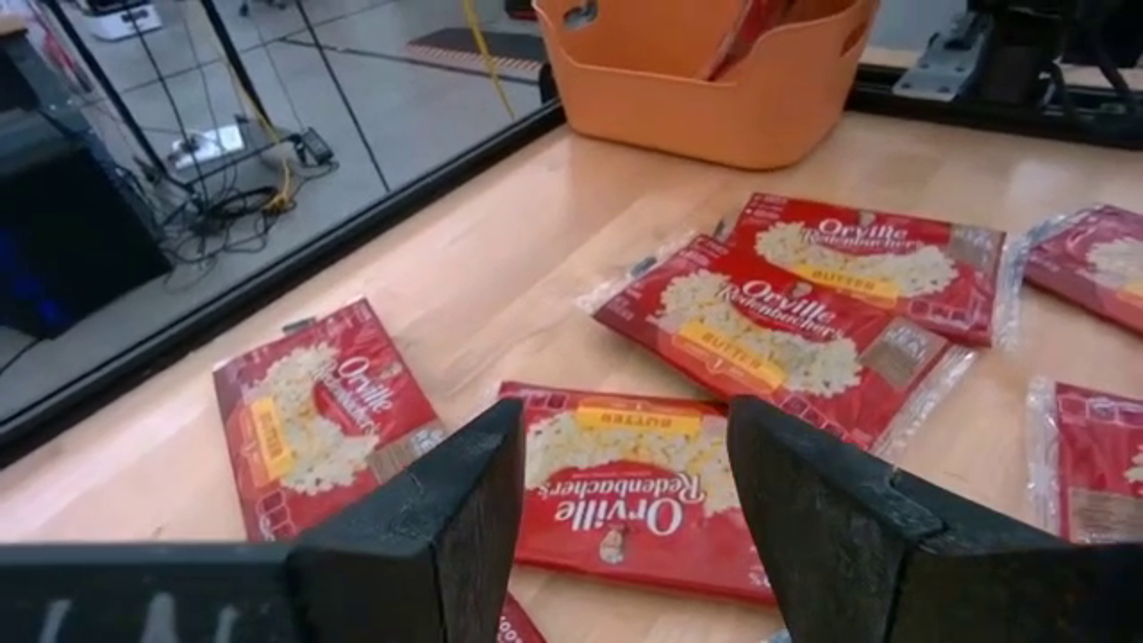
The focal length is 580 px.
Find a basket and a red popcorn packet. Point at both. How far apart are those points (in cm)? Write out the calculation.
Basket: at (747, 122), depth ≈ 44.7 cm
Red popcorn packet: at (633, 509), depth ≈ 24.8 cm
Difference in the image plane ≈ 26.1 cm
Depth difference = 44.7 − 24.8 = 19.9 cm
Straight-line distance = √(difference in the image plane² + depth difference²) = √(26.1² + 19.9²) = 32.8 cm
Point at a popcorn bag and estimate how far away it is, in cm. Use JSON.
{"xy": [1084, 258], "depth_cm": 33.5}
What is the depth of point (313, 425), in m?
0.313
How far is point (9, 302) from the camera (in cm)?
187.4
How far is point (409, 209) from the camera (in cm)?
50.1
